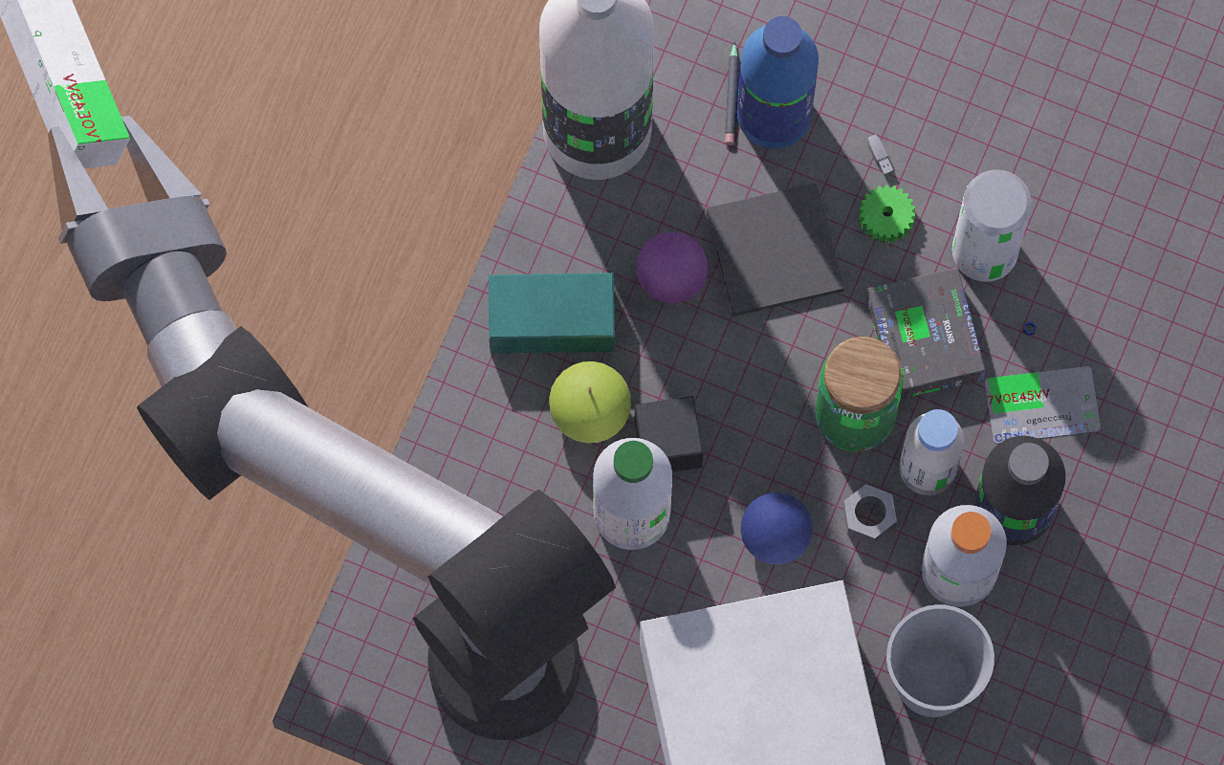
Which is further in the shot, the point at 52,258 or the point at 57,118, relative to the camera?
the point at 52,258

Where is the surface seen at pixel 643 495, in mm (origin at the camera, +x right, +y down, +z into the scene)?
(24, 87, 3670)

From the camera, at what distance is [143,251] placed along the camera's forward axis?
3.616 meters

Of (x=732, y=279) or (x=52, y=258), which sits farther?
(x=52, y=258)

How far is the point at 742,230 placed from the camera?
151.80 inches

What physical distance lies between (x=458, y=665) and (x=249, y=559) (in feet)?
3.843

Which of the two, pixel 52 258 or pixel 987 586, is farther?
pixel 52 258

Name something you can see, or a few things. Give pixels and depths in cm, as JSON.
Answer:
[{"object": "bottle", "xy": [632, 493], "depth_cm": 366.7}, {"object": "block", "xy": [671, 430], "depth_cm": 377.0}]

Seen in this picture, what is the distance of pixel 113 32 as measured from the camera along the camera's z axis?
15.974 feet

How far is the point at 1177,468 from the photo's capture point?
3.812m

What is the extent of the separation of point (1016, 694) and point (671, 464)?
1.065ft

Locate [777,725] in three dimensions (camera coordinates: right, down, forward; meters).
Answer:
(0.127, 0.262, 3.675)

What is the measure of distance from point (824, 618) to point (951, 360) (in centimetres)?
24.9

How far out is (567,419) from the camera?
3.771 meters

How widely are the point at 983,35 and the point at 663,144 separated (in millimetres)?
277

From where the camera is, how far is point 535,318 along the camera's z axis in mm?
3798

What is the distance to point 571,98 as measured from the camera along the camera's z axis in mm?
3698

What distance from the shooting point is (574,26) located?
3.620 meters
